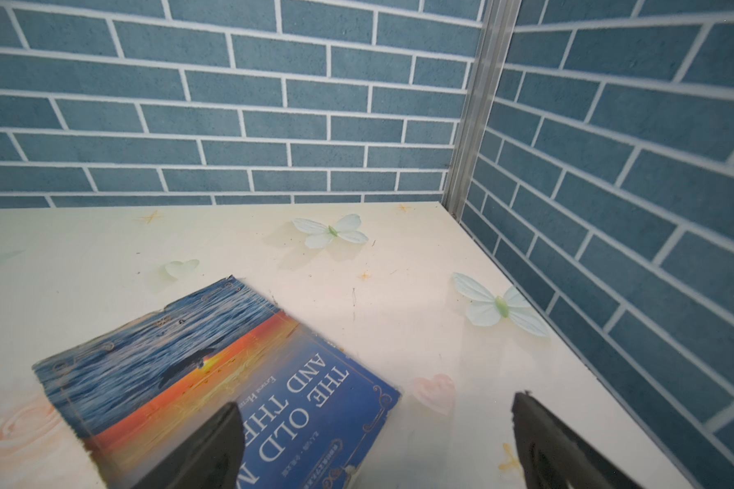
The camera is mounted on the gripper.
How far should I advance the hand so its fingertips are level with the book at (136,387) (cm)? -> 6.6 cm
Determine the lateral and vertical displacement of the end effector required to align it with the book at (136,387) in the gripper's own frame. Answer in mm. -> 162 mm to the left, 73 mm down
